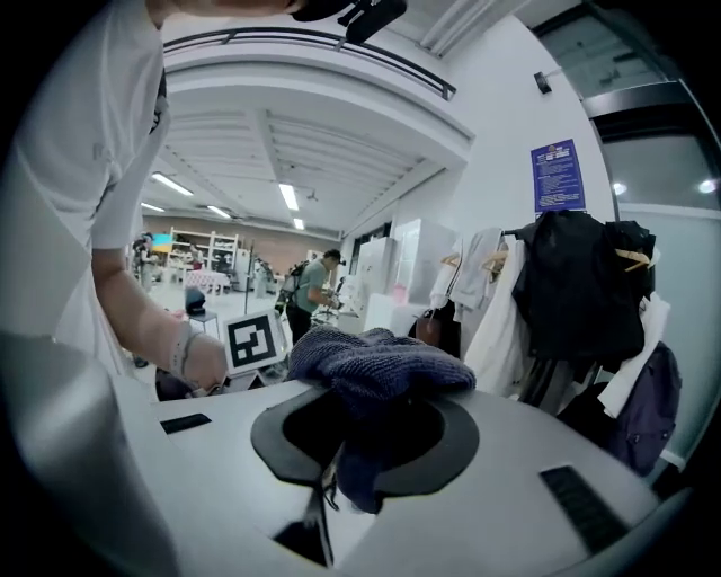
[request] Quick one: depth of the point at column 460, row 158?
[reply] 1.19 metres
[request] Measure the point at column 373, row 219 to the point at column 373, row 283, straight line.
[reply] 2.08 metres
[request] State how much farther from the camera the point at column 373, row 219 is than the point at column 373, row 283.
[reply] 1.58 metres
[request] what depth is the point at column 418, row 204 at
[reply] 1.90 metres
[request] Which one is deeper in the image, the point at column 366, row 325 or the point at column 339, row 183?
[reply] The point at column 339, row 183
